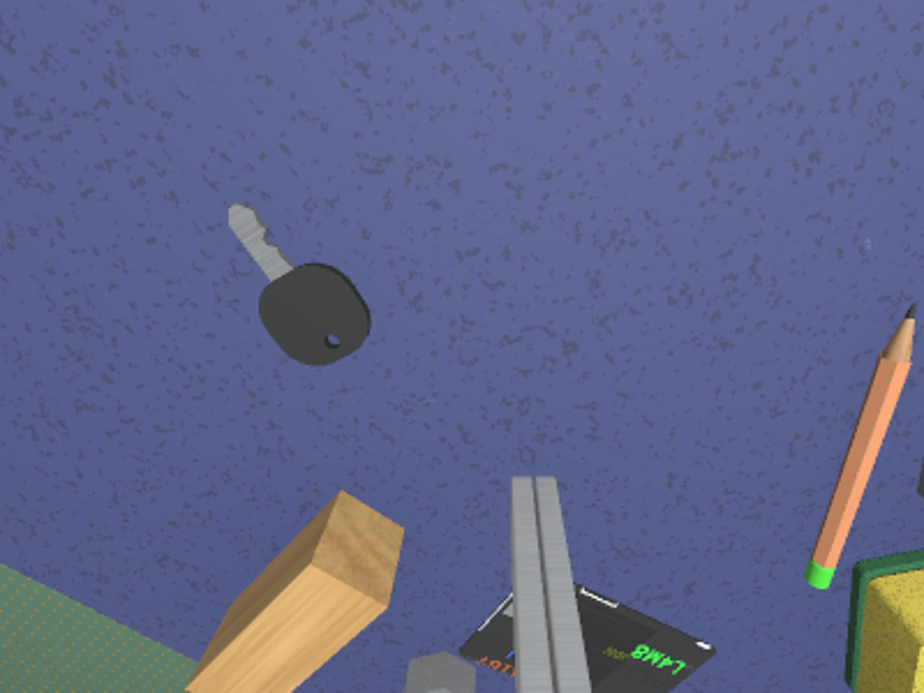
> I need to line up with the card. How far sideways? A rough figure will do.
0.04 m right
> I need to line up with the block at <301, 608>. How far sideways? A rough figure will do.
0.06 m left
> I need to line up with the pencil. How far sideways? A rough figure will do.
0.10 m right
> I need to line up with the nut at <437, 682>. How far sideways? A rough figure will do.
0.03 m left
> I need to line up with the key. How far sideways? A rough figure will do.
0.06 m left
> I need to line up with the spot at pixel <322, 51>. How far sideways? A rough figure will do.
0.05 m left
> Is the spot at pixel <708, 490> at a distance of less than 0.09 m from the tips of the gripper fingers?
yes
> In this camera frame, is the nut at <437, 682> above or below where the gripper is pointing, i.e. should it move up or down?
down
